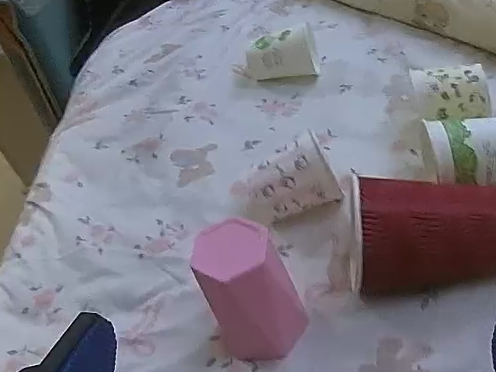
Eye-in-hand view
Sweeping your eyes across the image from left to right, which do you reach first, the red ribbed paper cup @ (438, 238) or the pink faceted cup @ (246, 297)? The pink faceted cup
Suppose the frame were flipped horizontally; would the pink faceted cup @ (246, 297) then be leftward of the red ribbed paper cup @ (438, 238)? No
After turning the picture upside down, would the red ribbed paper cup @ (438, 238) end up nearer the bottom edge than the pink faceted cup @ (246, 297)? Yes
